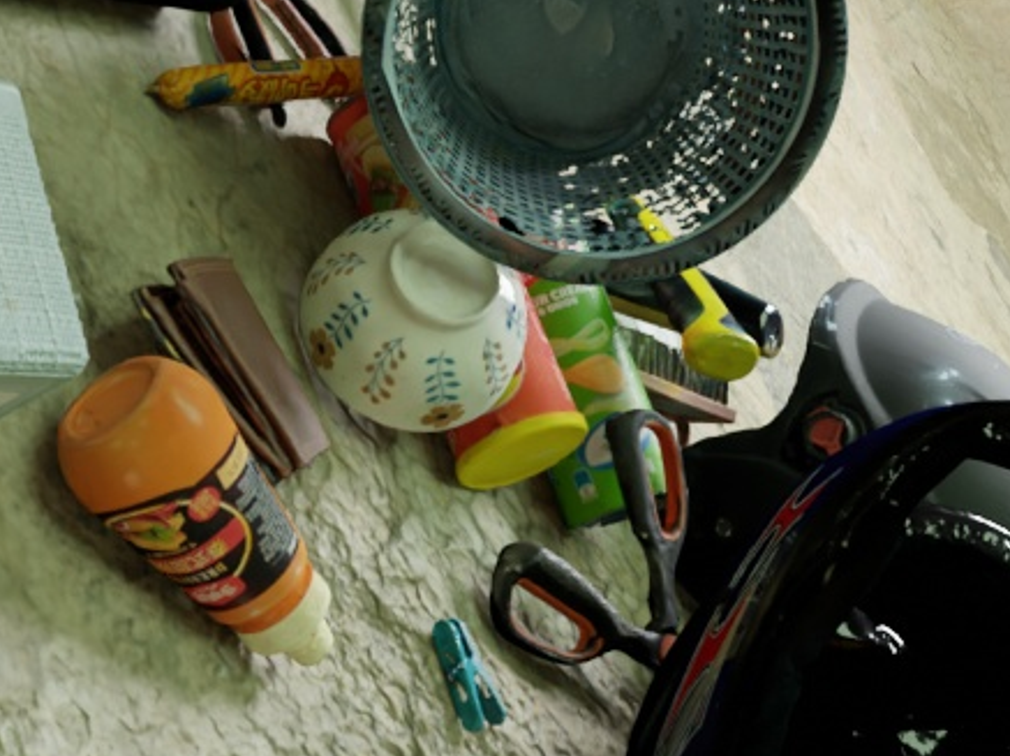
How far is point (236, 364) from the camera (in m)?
0.893
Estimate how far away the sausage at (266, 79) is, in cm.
107.1
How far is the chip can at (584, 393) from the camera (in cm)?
118.2
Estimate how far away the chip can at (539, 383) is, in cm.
111.8
